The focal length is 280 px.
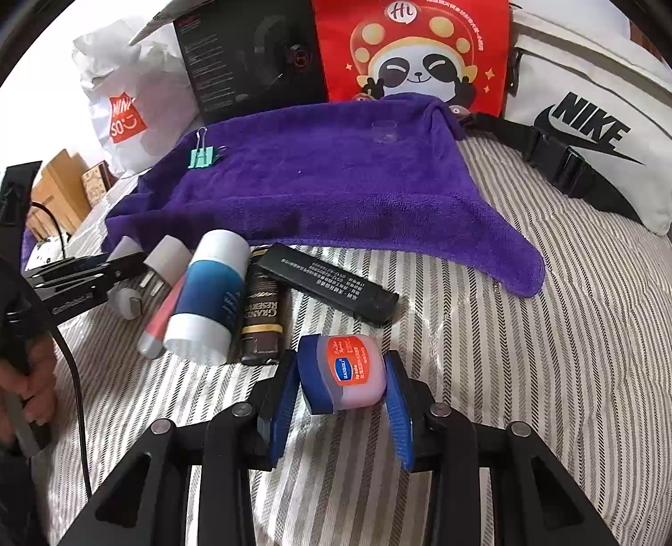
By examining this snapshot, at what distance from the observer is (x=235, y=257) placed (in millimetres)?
152

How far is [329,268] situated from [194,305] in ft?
0.243

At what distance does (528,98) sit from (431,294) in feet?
0.967

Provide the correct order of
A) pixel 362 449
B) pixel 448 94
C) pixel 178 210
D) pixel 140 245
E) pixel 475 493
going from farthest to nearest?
1. pixel 448 94
2. pixel 140 245
3. pixel 178 210
4. pixel 362 449
5. pixel 475 493

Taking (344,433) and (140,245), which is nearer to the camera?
(344,433)

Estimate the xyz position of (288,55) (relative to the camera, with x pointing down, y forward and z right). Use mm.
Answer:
(-288, 273, -63)

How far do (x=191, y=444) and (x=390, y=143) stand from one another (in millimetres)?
290

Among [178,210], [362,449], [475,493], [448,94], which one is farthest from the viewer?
[448,94]

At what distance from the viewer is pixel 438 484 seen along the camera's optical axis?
4.7 cm

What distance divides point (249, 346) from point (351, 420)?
0.206 feet

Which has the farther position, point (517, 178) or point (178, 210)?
point (517, 178)

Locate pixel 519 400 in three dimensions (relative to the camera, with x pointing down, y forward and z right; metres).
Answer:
(0.060, 0.100, 0.089)

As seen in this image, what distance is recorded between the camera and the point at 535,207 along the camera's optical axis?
0.605 feet

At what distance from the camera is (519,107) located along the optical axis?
9.26 inches

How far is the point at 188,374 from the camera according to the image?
0.135m

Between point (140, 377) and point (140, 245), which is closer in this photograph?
point (140, 377)

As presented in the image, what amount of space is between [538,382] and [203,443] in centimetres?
14.8

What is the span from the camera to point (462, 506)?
3.7 centimetres

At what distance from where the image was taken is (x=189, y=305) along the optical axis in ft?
0.404

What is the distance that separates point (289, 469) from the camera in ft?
0.321

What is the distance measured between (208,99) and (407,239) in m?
0.389

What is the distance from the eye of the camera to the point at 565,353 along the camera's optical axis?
0.353 ft

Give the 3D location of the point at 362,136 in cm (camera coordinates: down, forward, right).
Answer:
(-15.4, 27.9, 2.8)
